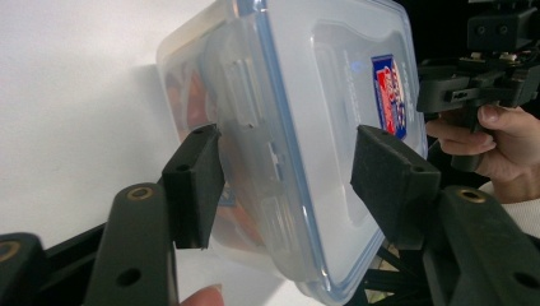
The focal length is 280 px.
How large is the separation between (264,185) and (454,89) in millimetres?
189

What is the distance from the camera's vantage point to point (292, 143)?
77 millimetres

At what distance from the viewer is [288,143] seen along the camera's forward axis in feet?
0.249

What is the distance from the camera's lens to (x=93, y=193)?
0.353ft

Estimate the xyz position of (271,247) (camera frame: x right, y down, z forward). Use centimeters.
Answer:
(0.1, 3.0, 8.8)

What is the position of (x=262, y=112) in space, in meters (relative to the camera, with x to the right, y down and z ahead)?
(-0.002, -0.011, 0.075)

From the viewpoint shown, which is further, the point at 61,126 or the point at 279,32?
the point at 61,126

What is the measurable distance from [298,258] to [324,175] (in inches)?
1.08

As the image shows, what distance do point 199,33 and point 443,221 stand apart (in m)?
0.084

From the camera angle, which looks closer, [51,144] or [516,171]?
[51,144]

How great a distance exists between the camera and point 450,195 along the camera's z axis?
0.209 ft

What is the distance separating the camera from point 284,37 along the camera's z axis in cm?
8.0

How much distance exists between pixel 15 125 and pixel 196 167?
0.249 ft

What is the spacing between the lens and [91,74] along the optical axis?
0.379 ft

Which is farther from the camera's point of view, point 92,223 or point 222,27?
point 92,223

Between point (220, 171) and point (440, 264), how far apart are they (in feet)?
0.212

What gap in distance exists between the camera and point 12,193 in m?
0.090

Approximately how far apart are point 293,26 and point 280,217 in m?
0.058

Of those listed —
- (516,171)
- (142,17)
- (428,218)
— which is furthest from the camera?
(516,171)

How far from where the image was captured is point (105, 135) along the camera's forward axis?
0.377 feet

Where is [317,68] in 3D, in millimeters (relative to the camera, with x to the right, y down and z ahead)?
(16, -29, 94)

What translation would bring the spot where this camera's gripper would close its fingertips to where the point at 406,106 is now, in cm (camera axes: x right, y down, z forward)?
(8.4, -2.6, 7.1)

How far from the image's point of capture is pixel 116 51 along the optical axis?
12.6 cm

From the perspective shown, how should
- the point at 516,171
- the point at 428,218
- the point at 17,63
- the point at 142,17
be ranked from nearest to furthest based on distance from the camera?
the point at 428,218
the point at 17,63
the point at 142,17
the point at 516,171

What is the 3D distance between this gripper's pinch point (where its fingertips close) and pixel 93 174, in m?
0.076

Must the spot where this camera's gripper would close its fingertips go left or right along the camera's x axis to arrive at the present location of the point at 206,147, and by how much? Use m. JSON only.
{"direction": "left", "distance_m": 0.022}

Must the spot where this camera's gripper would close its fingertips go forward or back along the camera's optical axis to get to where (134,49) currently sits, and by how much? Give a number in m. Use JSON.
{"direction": "forward", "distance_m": 0.025}
